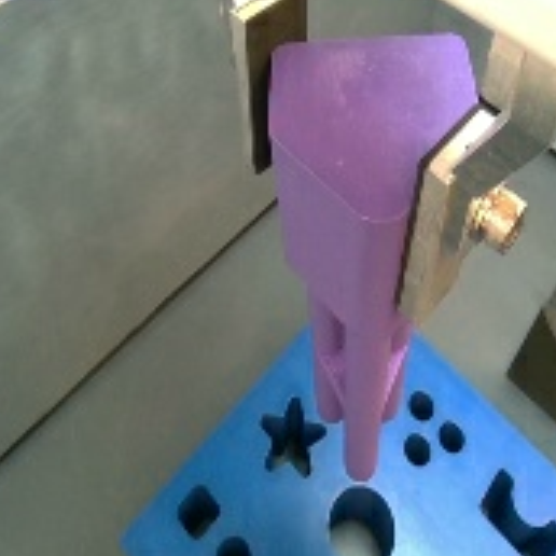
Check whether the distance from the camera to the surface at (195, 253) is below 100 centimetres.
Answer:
yep
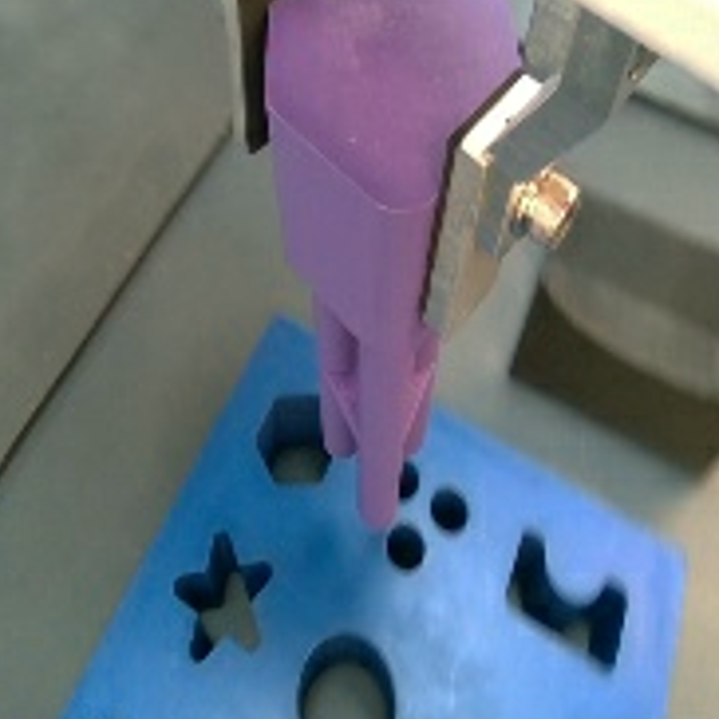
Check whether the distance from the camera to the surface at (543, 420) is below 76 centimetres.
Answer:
yep
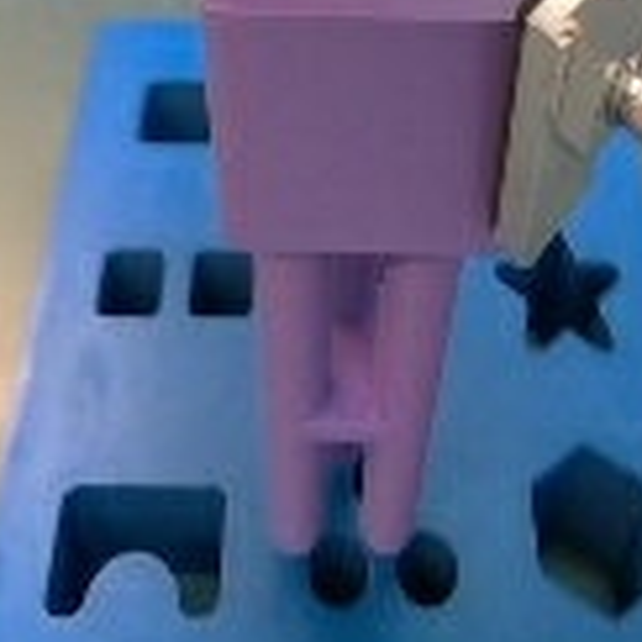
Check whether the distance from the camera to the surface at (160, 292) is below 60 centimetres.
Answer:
yep
